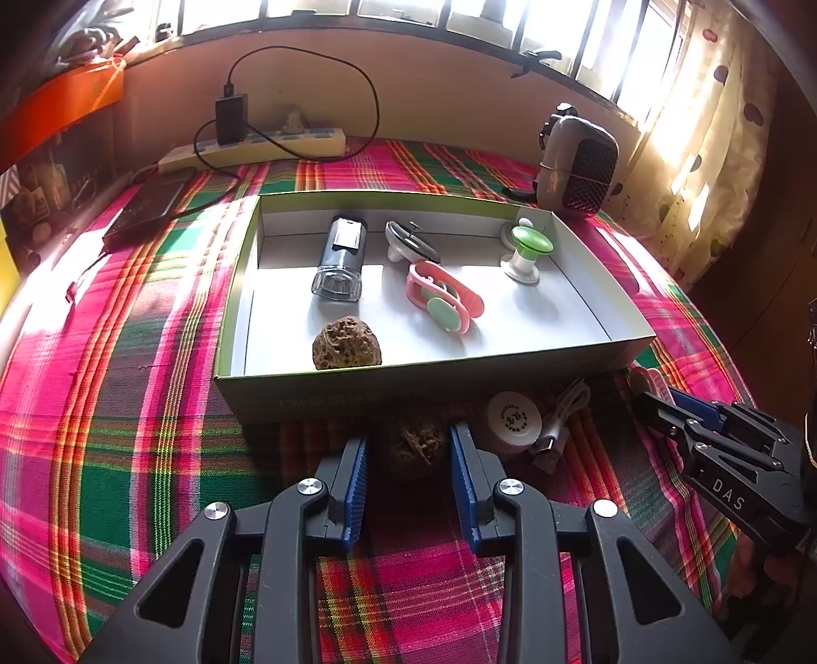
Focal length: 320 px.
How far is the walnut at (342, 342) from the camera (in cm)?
13.3
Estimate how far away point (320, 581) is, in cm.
8.7
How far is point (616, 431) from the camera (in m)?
0.151
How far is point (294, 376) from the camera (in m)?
0.100
